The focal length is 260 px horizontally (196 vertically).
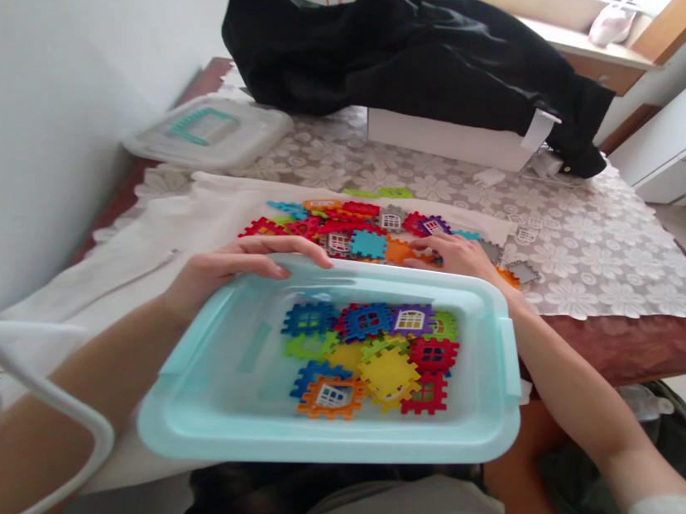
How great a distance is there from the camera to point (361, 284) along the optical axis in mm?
269

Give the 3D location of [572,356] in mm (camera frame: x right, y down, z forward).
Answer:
(243, 144, 219)

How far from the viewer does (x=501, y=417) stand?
0.157 meters

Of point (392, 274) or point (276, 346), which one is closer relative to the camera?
point (392, 274)

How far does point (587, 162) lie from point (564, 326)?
0.477 meters

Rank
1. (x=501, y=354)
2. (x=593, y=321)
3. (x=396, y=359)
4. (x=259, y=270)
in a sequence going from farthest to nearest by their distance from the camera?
(x=593, y=321) → (x=396, y=359) → (x=259, y=270) → (x=501, y=354)

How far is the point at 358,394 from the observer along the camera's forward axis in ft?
0.818

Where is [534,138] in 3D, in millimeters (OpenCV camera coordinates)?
(331, -283, 401)

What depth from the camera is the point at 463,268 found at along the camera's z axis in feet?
0.953

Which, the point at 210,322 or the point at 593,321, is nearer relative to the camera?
the point at 210,322

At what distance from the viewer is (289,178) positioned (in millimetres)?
490

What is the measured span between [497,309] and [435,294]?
7.0cm

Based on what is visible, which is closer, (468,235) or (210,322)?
(210,322)

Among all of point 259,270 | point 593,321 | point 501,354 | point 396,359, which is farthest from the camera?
point 593,321

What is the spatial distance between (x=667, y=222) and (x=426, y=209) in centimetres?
286.9

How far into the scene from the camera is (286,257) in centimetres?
25.7

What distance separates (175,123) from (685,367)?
95.8 centimetres

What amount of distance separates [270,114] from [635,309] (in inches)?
32.27

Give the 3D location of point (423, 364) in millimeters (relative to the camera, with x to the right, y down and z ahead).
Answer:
(87, 160, 272)

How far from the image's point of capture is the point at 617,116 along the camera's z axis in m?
1.436

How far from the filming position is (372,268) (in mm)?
245

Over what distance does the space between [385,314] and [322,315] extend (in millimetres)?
76

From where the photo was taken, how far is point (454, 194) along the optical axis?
47.5 centimetres
